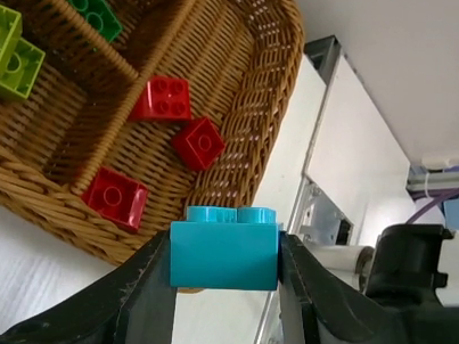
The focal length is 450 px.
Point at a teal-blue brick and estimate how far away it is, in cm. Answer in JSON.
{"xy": [223, 246], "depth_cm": 12.8}
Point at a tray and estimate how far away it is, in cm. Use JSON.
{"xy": [244, 38], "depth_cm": 44.5}
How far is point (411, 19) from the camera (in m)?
0.535
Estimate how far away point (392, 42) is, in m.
0.572
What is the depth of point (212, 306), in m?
0.403
